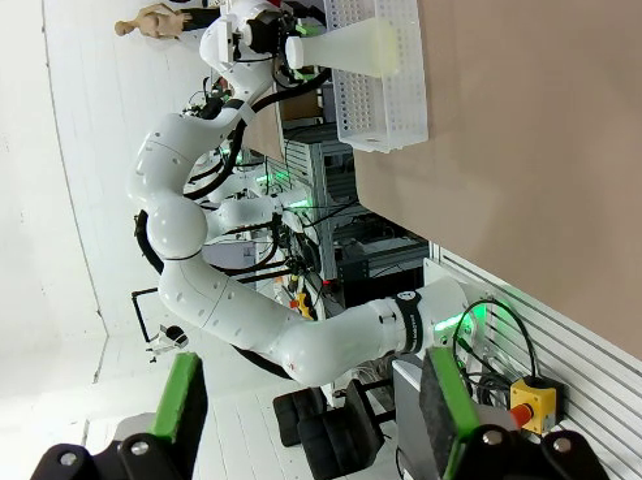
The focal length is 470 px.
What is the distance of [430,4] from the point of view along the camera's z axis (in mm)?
602

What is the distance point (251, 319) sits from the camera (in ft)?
2.654

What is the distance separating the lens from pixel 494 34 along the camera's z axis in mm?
499

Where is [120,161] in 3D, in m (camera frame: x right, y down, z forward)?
(-1.653, -0.652, 3.616)

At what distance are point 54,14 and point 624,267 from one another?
4090 millimetres

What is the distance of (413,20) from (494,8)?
17.6 centimetres

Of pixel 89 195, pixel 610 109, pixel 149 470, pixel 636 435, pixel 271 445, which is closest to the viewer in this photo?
pixel 149 470

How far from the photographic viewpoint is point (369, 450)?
2.546m

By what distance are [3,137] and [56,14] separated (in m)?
1.105

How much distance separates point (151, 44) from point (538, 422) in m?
3.772

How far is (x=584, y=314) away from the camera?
453 mm

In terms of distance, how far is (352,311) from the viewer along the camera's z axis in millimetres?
894

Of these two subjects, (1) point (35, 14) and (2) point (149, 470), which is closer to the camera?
(2) point (149, 470)

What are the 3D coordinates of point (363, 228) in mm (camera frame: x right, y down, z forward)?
(227, -62, 2475)

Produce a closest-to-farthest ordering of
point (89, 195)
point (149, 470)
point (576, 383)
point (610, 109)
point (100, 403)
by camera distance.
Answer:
1. point (149, 470)
2. point (610, 109)
3. point (576, 383)
4. point (100, 403)
5. point (89, 195)

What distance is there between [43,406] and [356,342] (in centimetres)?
342.9

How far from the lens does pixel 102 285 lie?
12.581 ft

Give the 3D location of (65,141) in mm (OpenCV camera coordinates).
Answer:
(-2083, -820, 3410)

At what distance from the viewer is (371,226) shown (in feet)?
8.177

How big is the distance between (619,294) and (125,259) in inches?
156.87

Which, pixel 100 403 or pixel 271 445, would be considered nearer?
pixel 271 445

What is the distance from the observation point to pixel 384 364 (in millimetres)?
3462
